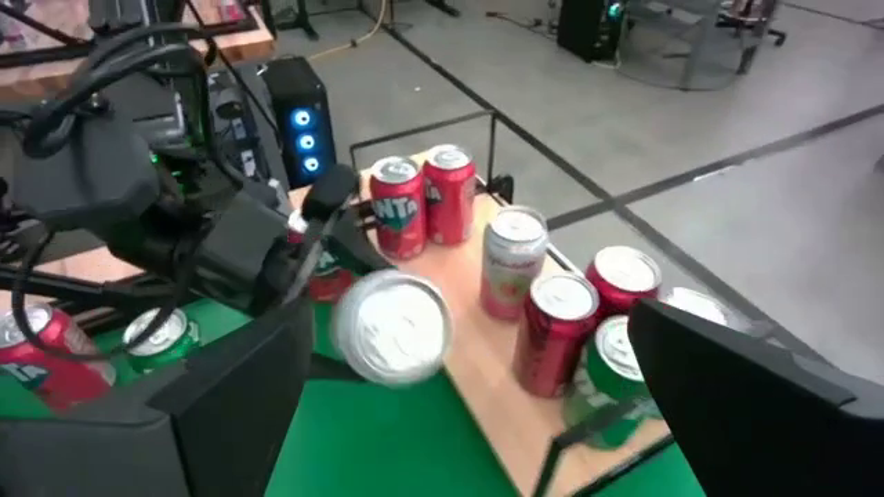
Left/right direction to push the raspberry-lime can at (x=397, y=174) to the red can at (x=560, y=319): right.
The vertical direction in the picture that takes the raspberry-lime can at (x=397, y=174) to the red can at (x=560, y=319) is down.
